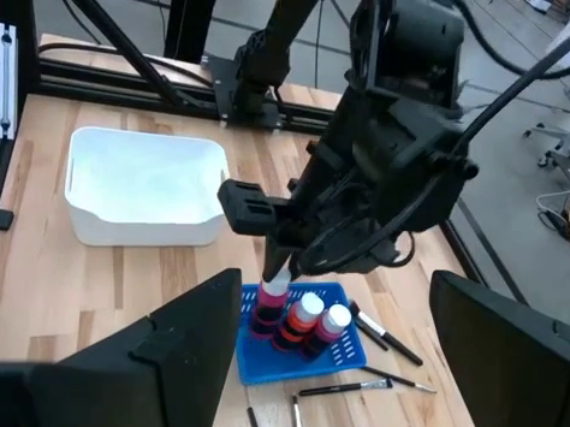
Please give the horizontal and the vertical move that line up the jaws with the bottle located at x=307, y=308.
It needs 5 mm left and 186 mm down.
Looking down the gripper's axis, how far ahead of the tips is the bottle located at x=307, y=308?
It's 270 mm.
